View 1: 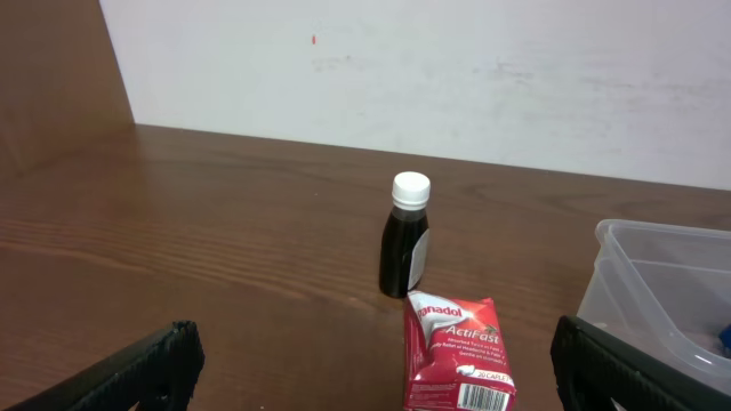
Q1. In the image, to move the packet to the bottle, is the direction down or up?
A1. Up.

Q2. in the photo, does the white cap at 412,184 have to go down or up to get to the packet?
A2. Down.

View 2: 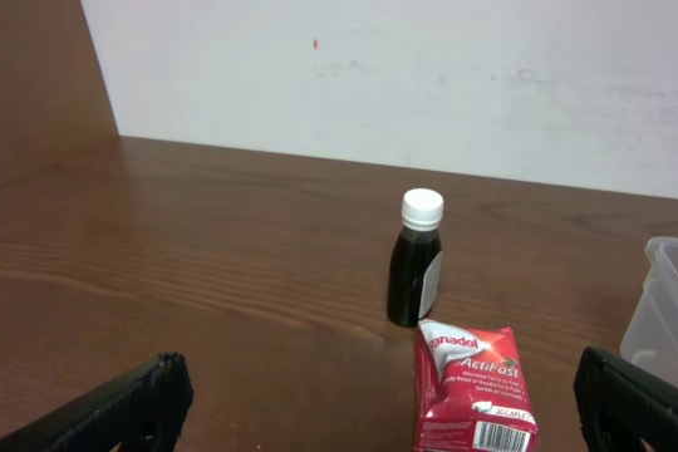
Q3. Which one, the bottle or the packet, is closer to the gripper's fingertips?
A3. The packet.

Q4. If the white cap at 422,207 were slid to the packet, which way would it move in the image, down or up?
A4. Down.

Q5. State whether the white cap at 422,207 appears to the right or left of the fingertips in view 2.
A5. Right.

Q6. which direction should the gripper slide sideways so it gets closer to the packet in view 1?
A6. Right.

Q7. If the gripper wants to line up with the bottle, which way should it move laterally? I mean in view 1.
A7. Right.

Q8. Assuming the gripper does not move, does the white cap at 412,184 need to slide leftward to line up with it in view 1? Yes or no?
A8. Yes.

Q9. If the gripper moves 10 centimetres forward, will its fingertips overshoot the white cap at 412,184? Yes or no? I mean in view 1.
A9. No.

